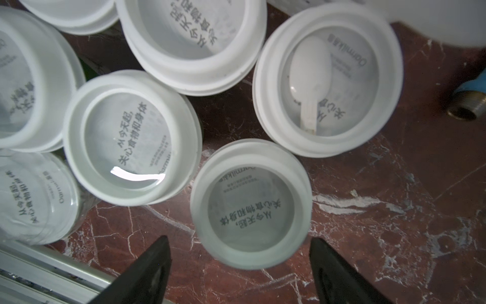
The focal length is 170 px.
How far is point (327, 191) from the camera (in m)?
0.172
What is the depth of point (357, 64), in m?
0.088
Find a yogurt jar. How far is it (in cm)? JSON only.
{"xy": [252, 193], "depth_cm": 10.3}
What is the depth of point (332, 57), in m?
0.087
